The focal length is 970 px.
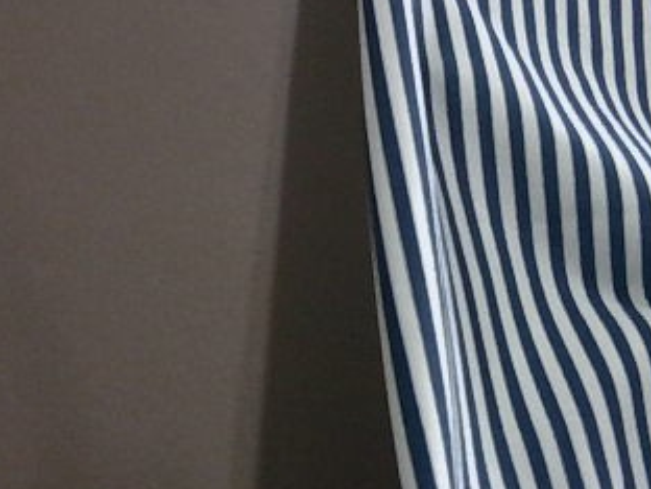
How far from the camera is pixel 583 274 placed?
0.20m

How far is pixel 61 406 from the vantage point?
0.598ft

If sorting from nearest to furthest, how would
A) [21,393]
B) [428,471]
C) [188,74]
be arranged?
[428,471]
[21,393]
[188,74]

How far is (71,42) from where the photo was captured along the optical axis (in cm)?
19.9

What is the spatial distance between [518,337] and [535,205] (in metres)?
0.03

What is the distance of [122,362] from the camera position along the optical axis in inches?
7.36

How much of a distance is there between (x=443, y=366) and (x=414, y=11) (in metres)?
0.07

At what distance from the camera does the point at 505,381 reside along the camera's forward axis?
19.4 centimetres

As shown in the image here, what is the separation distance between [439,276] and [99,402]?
67mm

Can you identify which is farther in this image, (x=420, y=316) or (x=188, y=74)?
(x=188, y=74)

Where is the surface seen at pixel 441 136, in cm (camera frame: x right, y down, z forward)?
(2.4, -2.2, 19.9)

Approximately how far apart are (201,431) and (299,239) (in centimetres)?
4.3

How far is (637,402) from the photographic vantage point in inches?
7.78

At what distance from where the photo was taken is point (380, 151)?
0.18 metres

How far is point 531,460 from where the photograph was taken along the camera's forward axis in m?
0.19

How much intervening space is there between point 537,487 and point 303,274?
0.206 feet

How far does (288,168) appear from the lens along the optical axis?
0.20 m

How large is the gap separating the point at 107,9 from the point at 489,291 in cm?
9.8

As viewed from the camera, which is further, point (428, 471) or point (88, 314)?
point (88, 314)

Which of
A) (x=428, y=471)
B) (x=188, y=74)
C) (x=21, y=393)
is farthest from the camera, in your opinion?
(x=188, y=74)

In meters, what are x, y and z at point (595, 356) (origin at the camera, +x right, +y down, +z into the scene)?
(0.055, 0.023, 0.197)

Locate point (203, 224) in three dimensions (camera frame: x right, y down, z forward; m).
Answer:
(-0.024, -0.004, 0.197)
